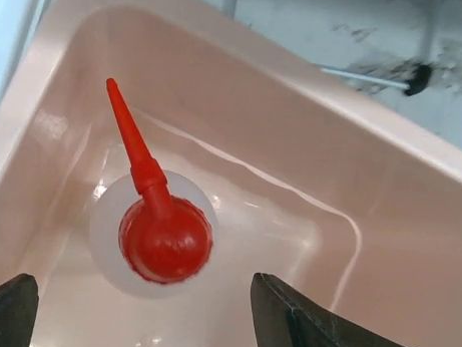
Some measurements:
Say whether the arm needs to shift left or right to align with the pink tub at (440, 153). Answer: Right.
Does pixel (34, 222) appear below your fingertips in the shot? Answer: No.
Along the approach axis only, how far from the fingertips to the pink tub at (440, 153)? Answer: Around 4.3 cm.
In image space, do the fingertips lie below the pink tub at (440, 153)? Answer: Yes.
